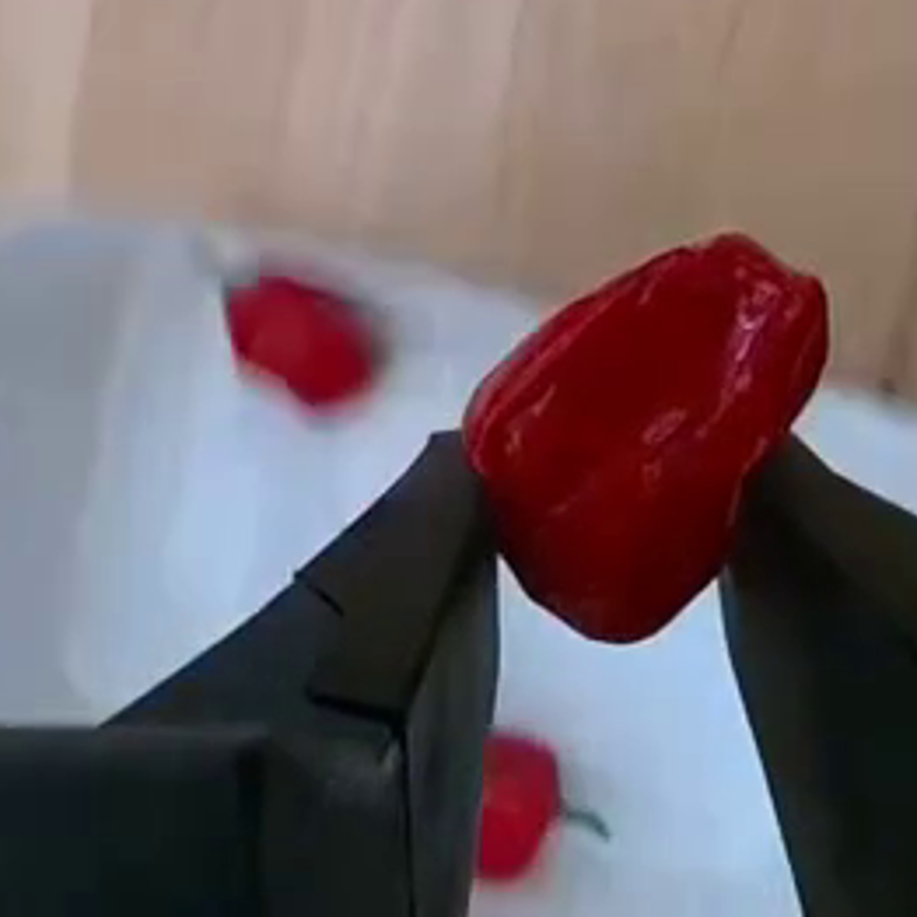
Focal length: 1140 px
Q: How far is the red berry at (299, 330) from where the picture was taken in mm?
A: about 238 mm
Q: How wide should I open the fingers to get around the red berry at (299, 330) in mm?
A: about 22 mm
Q: Length of the red berry at (299, 330) in mm?
A: about 35 mm
Q: How far away from the viewer does the white tray at (75, 537) sit in mm?
A: about 264 mm
